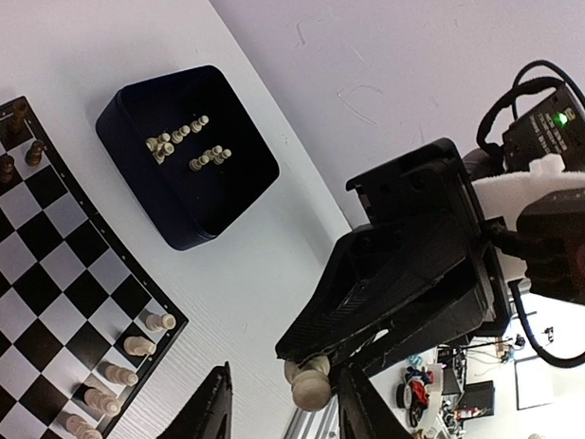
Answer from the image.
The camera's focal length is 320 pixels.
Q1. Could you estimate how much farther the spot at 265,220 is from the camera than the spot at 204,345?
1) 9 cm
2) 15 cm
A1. 2) 15 cm

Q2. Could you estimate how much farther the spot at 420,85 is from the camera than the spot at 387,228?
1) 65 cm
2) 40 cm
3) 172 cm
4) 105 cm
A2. 2) 40 cm

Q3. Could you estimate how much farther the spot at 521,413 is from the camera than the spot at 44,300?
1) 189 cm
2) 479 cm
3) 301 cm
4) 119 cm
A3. 3) 301 cm

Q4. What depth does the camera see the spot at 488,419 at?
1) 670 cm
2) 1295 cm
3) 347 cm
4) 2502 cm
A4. 3) 347 cm

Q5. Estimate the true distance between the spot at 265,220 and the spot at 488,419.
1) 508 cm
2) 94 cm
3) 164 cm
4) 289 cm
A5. 1) 508 cm

